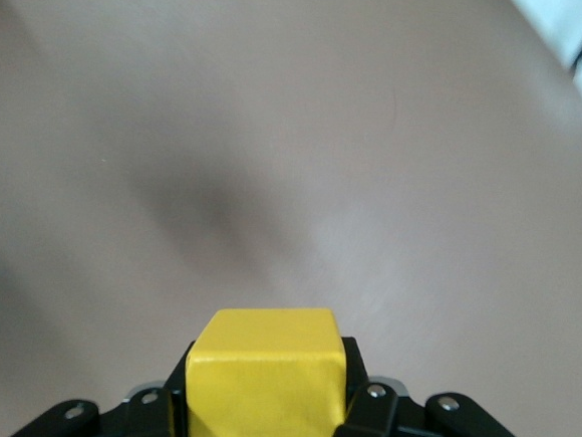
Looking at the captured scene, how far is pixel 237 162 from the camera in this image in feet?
1.098

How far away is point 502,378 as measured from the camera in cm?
34.0

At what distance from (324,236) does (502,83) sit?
20.7cm

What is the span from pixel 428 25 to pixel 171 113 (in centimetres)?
23.7

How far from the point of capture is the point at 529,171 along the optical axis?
0.338 metres

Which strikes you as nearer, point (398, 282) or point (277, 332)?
point (277, 332)

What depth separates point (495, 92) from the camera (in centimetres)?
33.6

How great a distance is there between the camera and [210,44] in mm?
333

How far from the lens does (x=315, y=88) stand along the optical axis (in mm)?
335

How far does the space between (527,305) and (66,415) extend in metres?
0.359

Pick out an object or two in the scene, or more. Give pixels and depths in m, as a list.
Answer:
- block [266,375]: 0.122 m

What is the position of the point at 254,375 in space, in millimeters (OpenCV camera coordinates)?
(-11, 49, 122)

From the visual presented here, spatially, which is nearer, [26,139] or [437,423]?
[437,423]

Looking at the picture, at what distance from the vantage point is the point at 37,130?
13.08 inches

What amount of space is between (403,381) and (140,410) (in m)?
0.286

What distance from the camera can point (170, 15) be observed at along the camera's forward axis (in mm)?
332

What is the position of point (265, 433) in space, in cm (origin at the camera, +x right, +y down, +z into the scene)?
(-0.8, 6.8, 12.2)

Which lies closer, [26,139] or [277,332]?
[277,332]
